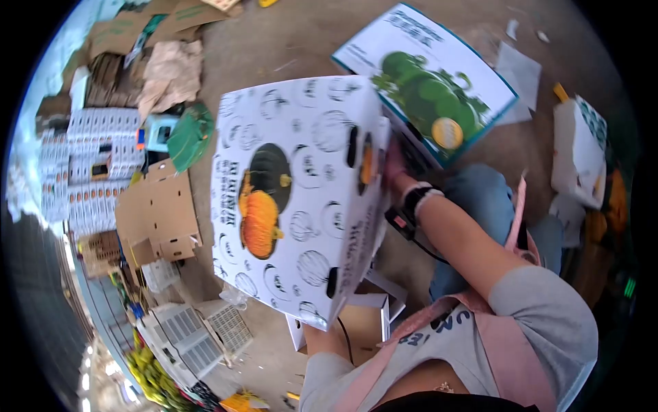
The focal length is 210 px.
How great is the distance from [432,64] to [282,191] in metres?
0.38

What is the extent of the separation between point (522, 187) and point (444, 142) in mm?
183

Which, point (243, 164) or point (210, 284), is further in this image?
point (210, 284)

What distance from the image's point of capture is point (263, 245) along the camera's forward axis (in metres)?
0.30

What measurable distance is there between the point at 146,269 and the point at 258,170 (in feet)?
5.91

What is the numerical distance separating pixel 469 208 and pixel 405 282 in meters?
0.57

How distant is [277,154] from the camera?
269 mm

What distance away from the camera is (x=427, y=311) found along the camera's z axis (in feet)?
0.76

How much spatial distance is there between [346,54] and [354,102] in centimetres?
26.5

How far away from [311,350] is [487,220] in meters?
0.41

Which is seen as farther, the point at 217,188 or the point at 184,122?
the point at 184,122

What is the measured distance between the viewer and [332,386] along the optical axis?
20.6cm

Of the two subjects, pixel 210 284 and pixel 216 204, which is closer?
pixel 216 204

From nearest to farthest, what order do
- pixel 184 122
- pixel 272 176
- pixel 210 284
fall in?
pixel 272 176, pixel 184 122, pixel 210 284

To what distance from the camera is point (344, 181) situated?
23.6cm

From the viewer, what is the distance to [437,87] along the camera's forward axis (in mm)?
308

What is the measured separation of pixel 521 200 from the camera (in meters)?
0.26

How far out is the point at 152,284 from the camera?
1289mm

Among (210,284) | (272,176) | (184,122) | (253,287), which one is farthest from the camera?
(210,284)

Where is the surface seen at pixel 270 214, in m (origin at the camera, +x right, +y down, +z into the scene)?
(-0.075, 0.008, 0.285)

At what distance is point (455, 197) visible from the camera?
30.0 cm

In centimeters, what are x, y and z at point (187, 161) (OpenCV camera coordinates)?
(-80.0, -27.4, 101.0)

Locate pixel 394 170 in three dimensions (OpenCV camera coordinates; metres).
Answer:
(0.148, -0.080, 0.422)
